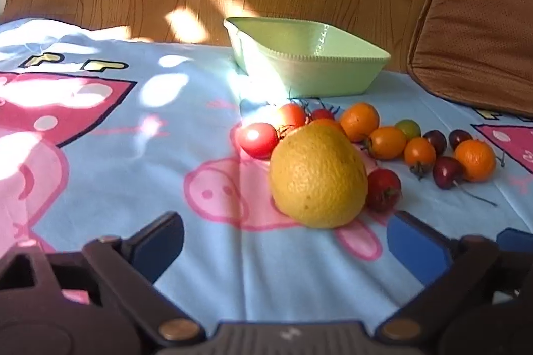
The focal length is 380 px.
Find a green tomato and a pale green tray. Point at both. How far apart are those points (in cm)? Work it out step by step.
Green tomato: pixel (411, 130), depth ≈ 33.8 cm
Pale green tray: pixel (290, 57), depth ≈ 36.5 cm
Gap in the image plane ≈ 13.3 cm
Depth gap = 36.5 − 33.8 = 2.7 cm
Total distance = √(gap in the image plane² + depth gap²) = √(13.3² + 2.7²) = 13.6 cm
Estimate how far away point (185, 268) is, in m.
0.193
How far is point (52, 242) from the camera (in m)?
0.182
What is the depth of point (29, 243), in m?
0.176
